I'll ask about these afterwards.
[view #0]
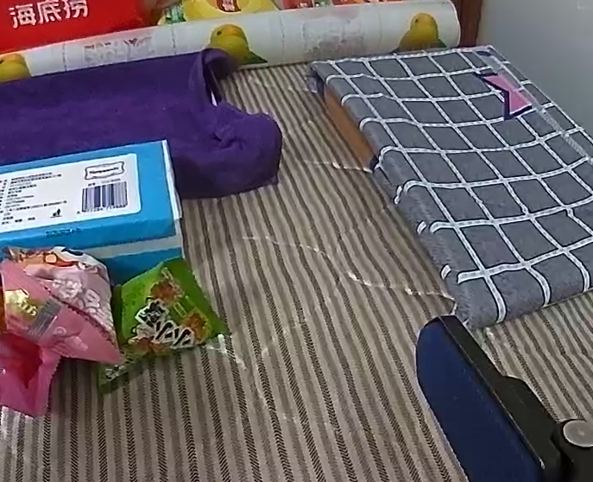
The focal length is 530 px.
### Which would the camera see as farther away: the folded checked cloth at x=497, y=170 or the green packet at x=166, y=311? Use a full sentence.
Seen from the camera, of the folded checked cloth at x=497, y=170 and the green packet at x=166, y=311 the further one is the folded checked cloth.

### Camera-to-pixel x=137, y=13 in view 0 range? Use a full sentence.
The camera sees pixel x=137, y=13 in view 0 at a depth of 554 mm.

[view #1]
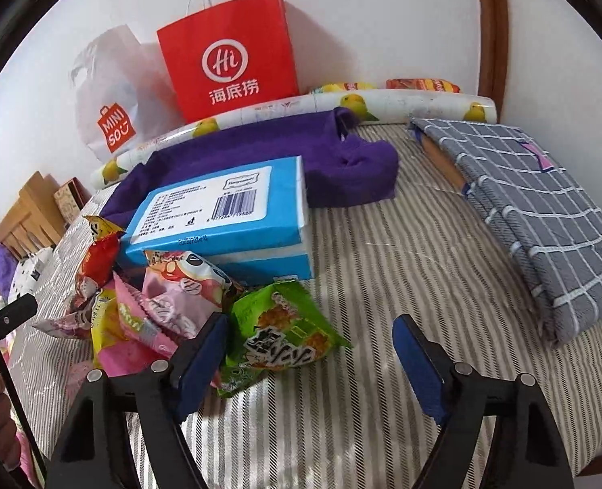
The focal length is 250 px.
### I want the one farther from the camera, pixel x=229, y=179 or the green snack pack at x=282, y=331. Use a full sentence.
Checking pixel x=229, y=179 against the green snack pack at x=282, y=331, the farther from the camera turns out to be pixel x=229, y=179.

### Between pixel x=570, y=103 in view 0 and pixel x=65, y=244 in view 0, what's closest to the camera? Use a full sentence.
Between pixel x=570, y=103 in view 0 and pixel x=65, y=244 in view 0, the one more in the foreground is pixel x=65, y=244 in view 0.

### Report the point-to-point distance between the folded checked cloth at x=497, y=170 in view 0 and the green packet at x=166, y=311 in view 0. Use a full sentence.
The distance from the folded checked cloth at x=497, y=170 in view 0 to the green packet at x=166, y=311 in view 0 is 289 mm.

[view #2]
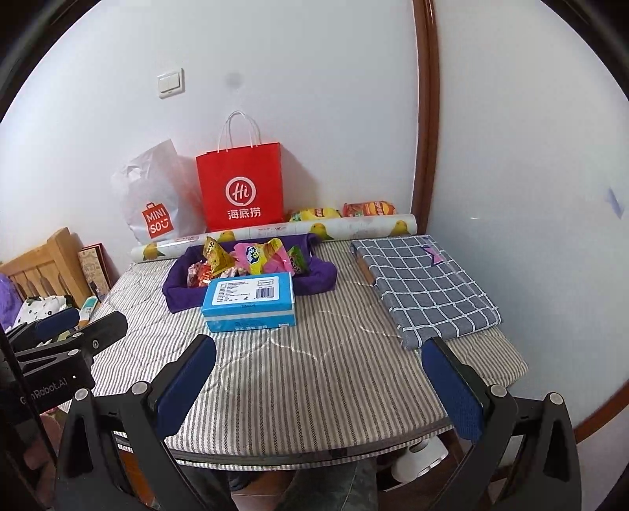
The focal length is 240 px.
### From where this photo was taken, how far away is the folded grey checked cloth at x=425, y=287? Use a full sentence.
The folded grey checked cloth at x=425, y=287 appears at a camera distance of 452 mm.

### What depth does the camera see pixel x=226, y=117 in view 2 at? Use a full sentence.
The estimated depth of pixel x=226, y=117 in view 2 from the camera is 571 mm.

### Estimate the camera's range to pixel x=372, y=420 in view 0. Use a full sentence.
Pixel x=372, y=420 in view 0 is at a depth of 286 mm.

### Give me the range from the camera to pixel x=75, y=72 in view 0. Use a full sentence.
From where the picture was taken, pixel x=75, y=72 in view 0 is about 515 mm away.

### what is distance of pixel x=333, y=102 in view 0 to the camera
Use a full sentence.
The scene depth at pixel x=333, y=102 in view 0 is 512 mm.

